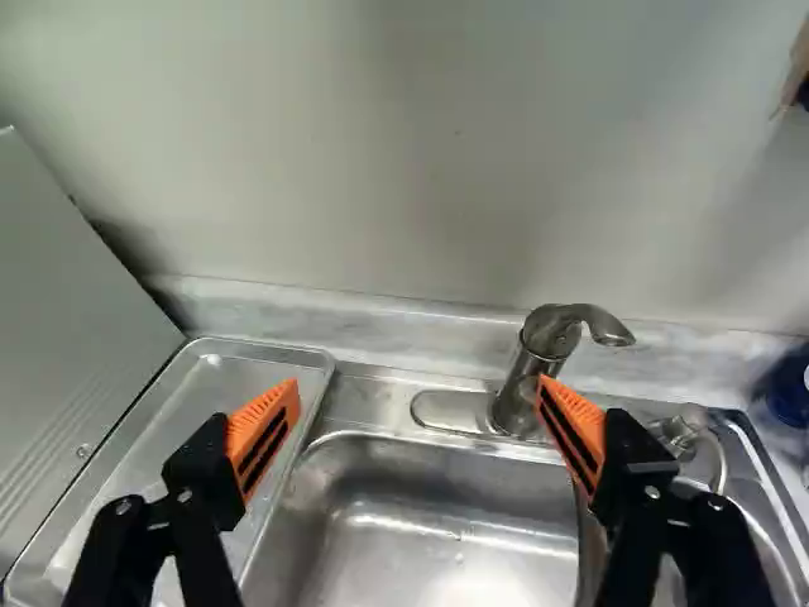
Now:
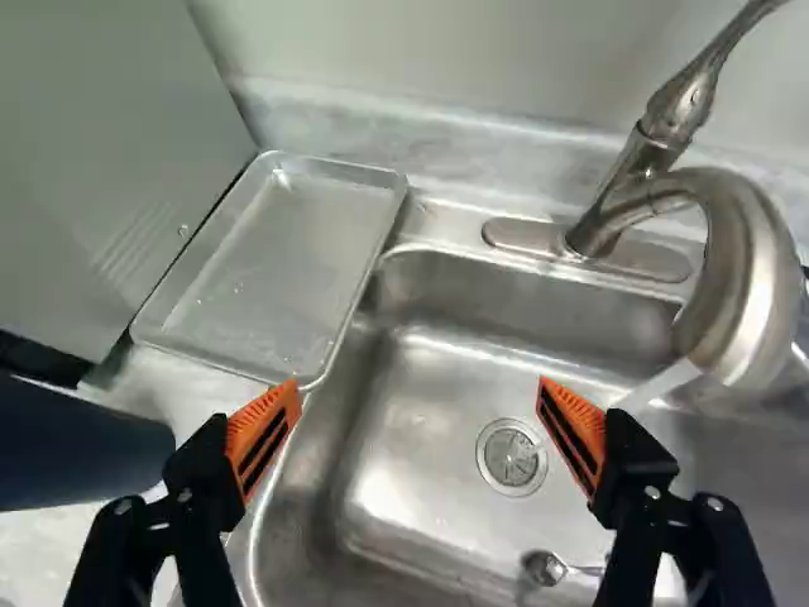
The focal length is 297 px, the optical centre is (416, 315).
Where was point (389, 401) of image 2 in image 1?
out of view
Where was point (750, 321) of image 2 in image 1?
out of view
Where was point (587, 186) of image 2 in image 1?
[502, 353]
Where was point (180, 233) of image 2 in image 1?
[79, 453]
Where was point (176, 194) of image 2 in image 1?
[77, 414]
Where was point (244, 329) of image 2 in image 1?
hidden
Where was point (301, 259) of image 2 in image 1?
hidden
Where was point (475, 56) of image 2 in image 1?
[382, 265]
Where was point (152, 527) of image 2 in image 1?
on the gripper
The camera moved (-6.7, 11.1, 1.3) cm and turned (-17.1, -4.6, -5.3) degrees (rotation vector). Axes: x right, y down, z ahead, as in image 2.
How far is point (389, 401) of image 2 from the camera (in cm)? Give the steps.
Same point in image 1: out of view, so can't triangulate
Depth by eye: about 48.1 cm
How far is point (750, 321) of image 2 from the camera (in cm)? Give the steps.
Same point in image 1: out of view, so can't triangulate
Depth by eye: about 13.4 cm
